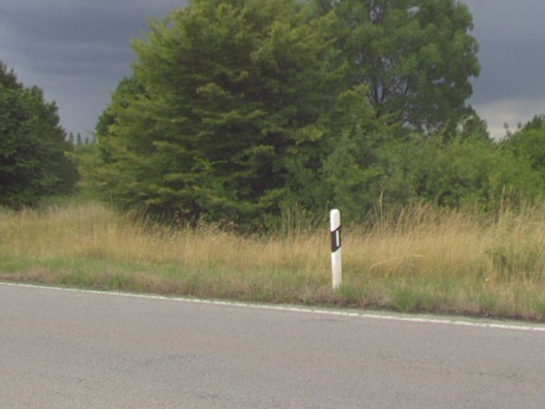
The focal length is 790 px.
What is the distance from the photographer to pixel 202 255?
12598 mm

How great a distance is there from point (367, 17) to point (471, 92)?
4408mm

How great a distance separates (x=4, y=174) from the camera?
104 feet

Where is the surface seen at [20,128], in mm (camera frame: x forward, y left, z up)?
(34418, 10827, 3229)

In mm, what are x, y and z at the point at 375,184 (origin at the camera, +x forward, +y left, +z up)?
(16918, -2226, 419)

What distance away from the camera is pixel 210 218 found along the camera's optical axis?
1743 centimetres

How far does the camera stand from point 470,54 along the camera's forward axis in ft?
78.6

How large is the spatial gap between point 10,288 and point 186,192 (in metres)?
6.98

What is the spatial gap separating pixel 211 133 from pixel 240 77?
1.44 metres

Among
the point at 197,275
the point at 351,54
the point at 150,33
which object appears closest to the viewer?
the point at 197,275

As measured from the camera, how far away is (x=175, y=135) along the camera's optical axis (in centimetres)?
1925

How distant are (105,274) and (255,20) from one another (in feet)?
32.2

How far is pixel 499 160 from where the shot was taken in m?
17.2

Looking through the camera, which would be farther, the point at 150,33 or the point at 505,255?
the point at 150,33

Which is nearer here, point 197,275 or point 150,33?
point 197,275

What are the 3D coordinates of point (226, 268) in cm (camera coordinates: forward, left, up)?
(1194, 68, -92)

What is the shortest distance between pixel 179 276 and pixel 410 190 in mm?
7859

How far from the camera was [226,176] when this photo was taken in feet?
61.7

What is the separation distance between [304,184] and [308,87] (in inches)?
115

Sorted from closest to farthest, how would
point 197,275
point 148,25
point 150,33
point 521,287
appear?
1. point 521,287
2. point 197,275
3. point 148,25
4. point 150,33

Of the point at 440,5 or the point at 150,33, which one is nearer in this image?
the point at 150,33

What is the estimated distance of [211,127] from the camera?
1797cm

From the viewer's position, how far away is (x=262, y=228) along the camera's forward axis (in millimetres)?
17485
